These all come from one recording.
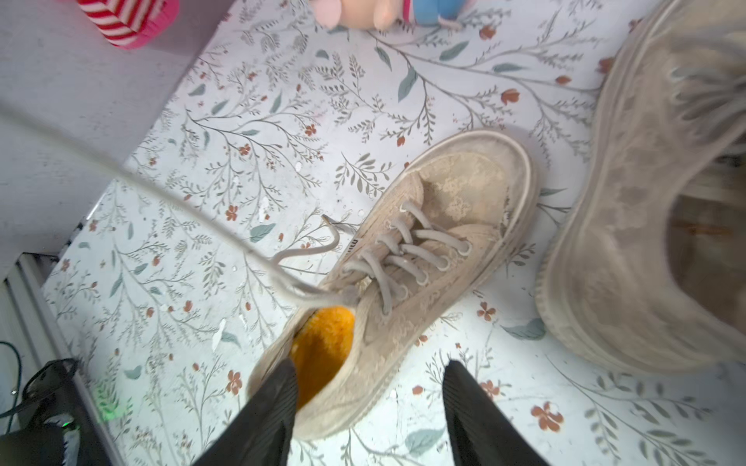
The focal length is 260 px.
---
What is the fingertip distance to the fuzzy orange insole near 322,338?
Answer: About 4.0 in
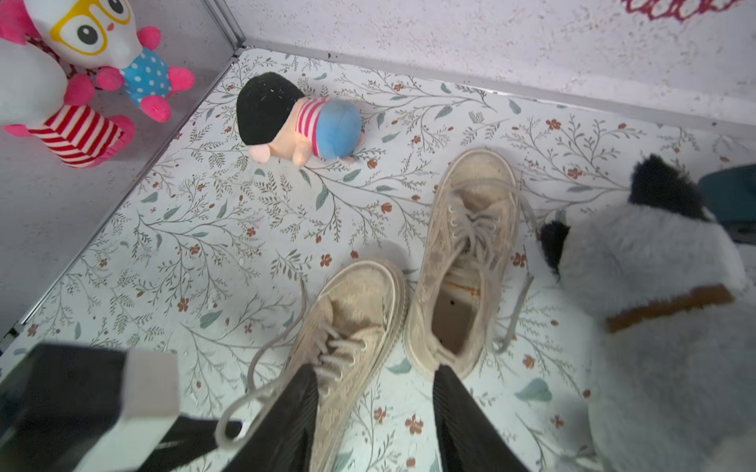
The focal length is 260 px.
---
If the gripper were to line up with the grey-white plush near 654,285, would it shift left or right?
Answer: Right
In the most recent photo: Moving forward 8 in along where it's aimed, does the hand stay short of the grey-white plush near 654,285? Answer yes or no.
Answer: No
